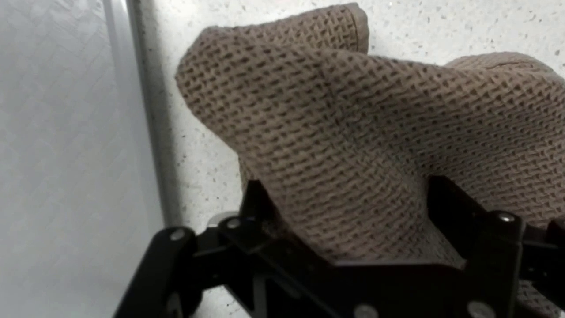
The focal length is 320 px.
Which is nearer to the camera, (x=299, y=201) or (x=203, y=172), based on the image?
(x=299, y=201)

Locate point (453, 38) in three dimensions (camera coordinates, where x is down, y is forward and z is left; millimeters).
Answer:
(-65, 180, -94)

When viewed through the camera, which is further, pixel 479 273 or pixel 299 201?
pixel 299 201

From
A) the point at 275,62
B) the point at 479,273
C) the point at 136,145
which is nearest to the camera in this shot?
the point at 479,273

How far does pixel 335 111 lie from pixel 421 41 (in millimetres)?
100

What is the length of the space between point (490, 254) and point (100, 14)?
208mm

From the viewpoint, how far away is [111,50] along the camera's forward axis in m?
0.178

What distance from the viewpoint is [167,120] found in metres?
0.185

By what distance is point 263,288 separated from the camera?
94 mm

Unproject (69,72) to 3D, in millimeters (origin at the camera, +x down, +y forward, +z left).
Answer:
(-46, 180, 121)

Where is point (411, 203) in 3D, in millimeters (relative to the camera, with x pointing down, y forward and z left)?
(19, 128, -50)

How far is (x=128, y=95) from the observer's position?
166 mm

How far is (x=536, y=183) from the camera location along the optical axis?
148 mm

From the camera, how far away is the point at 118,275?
0.629 feet

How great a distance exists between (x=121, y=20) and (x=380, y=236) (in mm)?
159

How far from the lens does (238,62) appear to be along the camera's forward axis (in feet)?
0.367

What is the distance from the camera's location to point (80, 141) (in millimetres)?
183

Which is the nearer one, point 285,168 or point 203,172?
point 285,168

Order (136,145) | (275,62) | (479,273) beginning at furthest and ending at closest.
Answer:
(136,145)
(275,62)
(479,273)

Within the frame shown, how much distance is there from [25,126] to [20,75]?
0.028 m

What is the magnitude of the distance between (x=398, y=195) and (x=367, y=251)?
2.5cm

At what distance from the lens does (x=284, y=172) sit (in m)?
0.117

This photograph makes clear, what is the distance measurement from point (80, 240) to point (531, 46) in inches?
11.04
